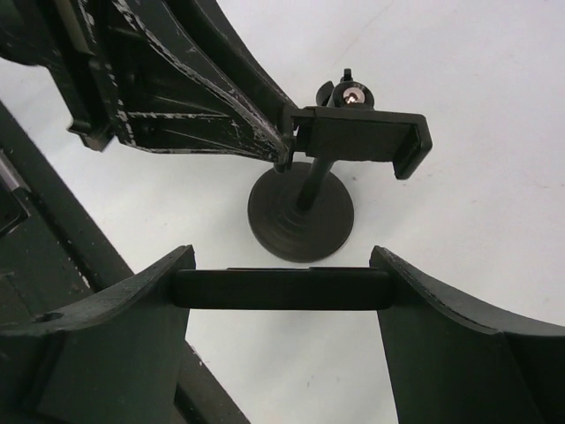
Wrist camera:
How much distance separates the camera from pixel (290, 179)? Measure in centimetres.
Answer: About 38.1 cm
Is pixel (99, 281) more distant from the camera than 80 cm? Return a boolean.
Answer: False
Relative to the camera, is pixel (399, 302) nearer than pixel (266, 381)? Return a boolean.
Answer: True
